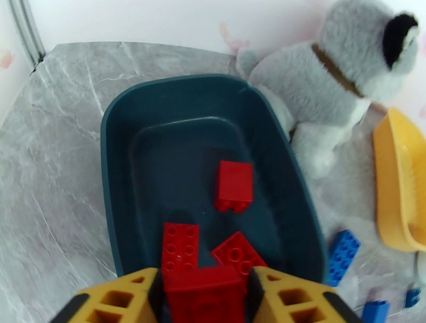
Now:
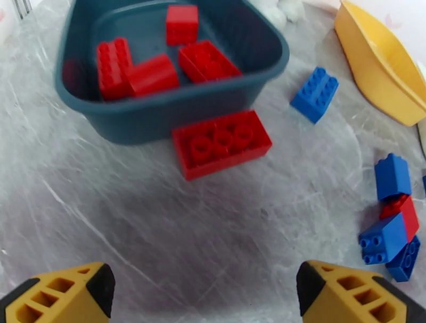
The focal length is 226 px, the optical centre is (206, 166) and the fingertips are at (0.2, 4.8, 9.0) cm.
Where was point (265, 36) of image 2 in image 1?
[311, 245]
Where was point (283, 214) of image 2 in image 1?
out of view
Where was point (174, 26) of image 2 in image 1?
[227, 203]
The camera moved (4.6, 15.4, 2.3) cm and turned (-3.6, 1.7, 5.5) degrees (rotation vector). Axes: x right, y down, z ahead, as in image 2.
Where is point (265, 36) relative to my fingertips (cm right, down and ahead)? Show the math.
Same point in image 1: (311, 245)
Lens distortion: too large to triangulate
Estimated depth ≈ 14.8 cm
Right of the camera ≈ 4.6 cm
Down from the camera ≈ -10.1 cm
From the fingertips = (right, down, depth) − fingertips = (4.6, -10.1, 14.8) − (0.2, 4.8, 9.0) = (4.4, -14.9, 5.8) cm
Would closing now pinch that exact spot? no
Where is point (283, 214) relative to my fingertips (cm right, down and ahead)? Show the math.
Same point in image 1: out of view, so can't triangulate
Estimated depth ≈ 15.8 cm
Right of the camera ≈ 5.7 cm
Down from the camera ≈ 3.6 cm
From the fingertips = (right, down, depth) − fingertips = (5.7, 3.6, 15.8) − (0.2, 4.8, 9.0) = (5.5, -1.2, 6.8) cm
Would closing now pinch that exact spot? no
